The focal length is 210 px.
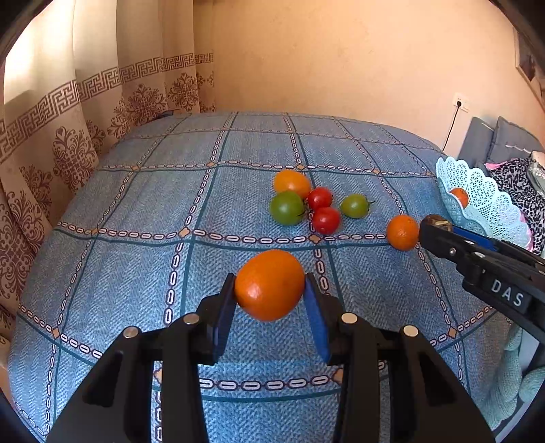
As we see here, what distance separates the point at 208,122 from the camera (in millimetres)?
401

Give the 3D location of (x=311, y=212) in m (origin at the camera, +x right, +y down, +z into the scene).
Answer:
(0.045, -0.014, 0.225)

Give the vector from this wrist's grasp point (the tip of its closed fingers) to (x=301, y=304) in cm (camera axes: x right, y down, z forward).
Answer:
(2.5, 2.8, 2.6)

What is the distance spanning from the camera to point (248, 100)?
95.8 centimetres

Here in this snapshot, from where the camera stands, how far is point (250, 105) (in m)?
0.982

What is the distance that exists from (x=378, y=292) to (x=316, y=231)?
0.282ft

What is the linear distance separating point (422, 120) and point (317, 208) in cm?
130.8

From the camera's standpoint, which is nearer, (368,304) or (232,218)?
(368,304)

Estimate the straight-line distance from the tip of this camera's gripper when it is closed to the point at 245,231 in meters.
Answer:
0.081

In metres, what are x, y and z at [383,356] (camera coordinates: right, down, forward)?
(0.043, 0.050, 0.060)

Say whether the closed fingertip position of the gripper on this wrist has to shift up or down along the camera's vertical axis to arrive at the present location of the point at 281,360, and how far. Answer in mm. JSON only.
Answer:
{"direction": "down", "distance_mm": 60}

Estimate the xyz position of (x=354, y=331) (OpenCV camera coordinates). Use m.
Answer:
(0.031, 0.039, 0.065)

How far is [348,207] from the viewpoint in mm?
216

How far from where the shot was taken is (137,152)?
302 mm

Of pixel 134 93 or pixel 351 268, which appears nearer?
pixel 351 268

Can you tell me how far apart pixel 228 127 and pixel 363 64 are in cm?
94.1

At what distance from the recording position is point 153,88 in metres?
0.427

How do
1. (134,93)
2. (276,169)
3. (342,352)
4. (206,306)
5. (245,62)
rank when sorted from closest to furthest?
(342,352), (206,306), (276,169), (134,93), (245,62)

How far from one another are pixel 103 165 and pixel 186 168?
6.93 inches

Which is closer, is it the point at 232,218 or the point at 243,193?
the point at 232,218

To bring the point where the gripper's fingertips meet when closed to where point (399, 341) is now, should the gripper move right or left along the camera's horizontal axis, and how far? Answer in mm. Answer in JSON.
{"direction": "right", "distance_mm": 49}

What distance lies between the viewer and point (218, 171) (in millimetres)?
265

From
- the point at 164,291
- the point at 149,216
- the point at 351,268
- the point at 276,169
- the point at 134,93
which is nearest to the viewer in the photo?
the point at 164,291

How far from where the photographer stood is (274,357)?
0.415ft

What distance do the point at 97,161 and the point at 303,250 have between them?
40.9 centimetres

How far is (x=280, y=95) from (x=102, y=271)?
3.559ft

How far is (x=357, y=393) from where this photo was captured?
0.040 meters
